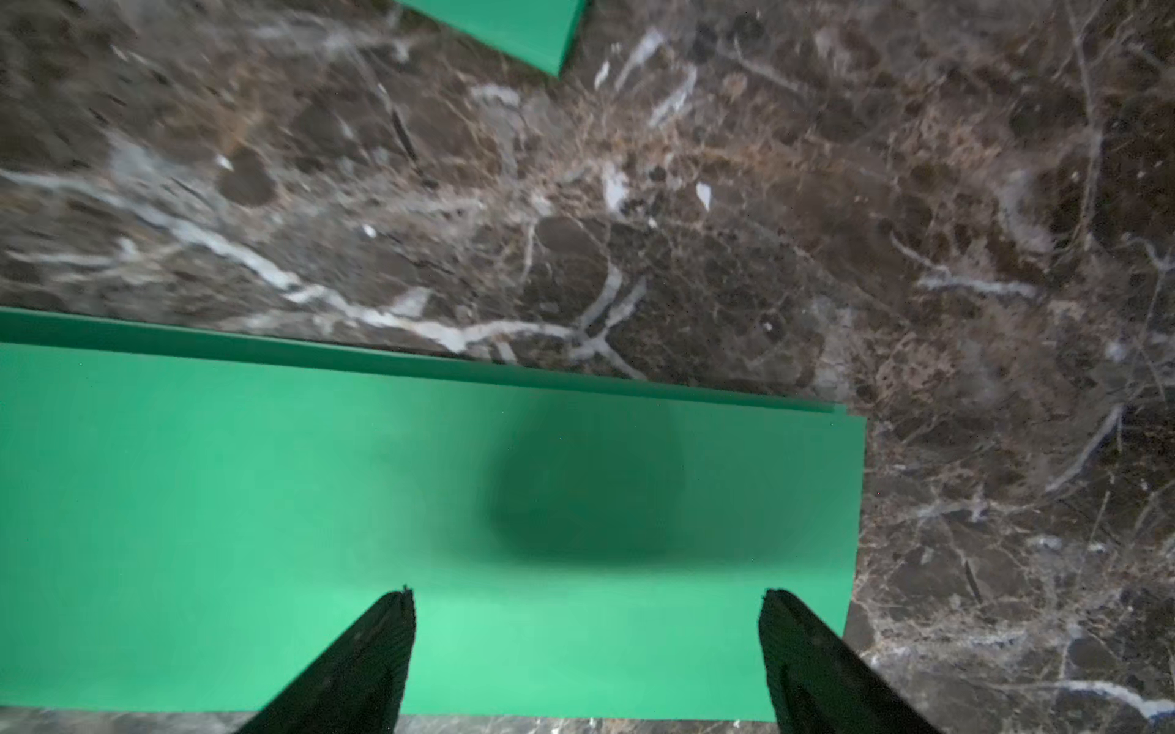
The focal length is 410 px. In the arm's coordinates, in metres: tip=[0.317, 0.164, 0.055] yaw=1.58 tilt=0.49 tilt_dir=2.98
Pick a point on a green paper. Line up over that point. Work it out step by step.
Green paper: at (222, 498)
Going straight down, the gripper lands at: (570, 539)
Offset right in the image ~ -0.110 m
Offset up in the image ~ 0.015 m
Image right, in the arm's axes = (cos(yaw), sin(yaw)) = (cos(1.58), sin(1.58)) = (-0.009, 1.000)
Image up, in the arm's axes = (-sin(yaw), cos(yaw)) = (-1.000, -0.009)
Move = offset right * image right + offset up * image up = -0.110 * (-0.009, 1.000) + 0.015 * (-1.000, -0.009) = (-0.014, -0.110) m
Goal = tip + move = (0.317, 0.164) + (-0.014, -0.110) = (0.303, 0.054) m
Length of the move = sqrt((-0.014)**2 + (-0.110)**2) = 0.111 m
Lined up to begin with (within 0.02 m)? 0.111 >= 0.02, so no
